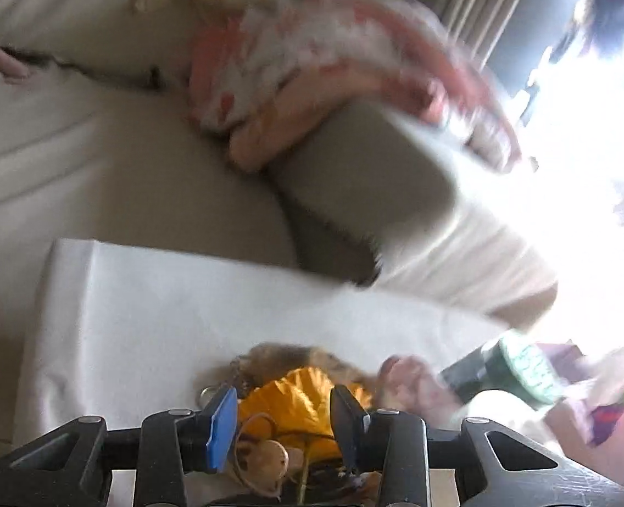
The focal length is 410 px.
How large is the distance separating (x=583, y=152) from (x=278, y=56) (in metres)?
2.427

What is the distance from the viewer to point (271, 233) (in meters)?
0.501

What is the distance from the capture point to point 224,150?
0.602 m

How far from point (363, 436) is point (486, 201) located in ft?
1.032

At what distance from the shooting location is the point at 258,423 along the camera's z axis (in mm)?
176

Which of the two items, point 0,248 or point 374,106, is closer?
point 0,248

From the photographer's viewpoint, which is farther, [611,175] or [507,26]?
[611,175]

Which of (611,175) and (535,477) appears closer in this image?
(535,477)

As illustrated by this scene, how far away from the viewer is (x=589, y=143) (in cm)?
210.1

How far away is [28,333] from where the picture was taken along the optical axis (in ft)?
0.581

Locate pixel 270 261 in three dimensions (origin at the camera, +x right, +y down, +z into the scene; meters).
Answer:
(-0.046, 0.009, 0.454)

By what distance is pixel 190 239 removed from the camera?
40.8 centimetres

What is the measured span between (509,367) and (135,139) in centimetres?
50.0

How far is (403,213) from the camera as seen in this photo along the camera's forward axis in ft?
1.145

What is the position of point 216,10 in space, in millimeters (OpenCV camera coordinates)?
(-162, -445, 636)

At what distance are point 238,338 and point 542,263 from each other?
35.8 cm

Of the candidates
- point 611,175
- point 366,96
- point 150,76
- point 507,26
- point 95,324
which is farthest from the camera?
point 611,175

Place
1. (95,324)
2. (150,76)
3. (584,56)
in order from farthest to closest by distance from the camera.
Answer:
(584,56)
(150,76)
(95,324)

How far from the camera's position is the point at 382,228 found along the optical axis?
32.3 cm

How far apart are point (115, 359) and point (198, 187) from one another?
332 mm

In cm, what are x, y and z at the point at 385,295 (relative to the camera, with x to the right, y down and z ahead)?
(6.7, 3.7, 36.6)

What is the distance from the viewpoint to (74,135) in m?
0.434

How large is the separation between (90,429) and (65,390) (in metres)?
0.107
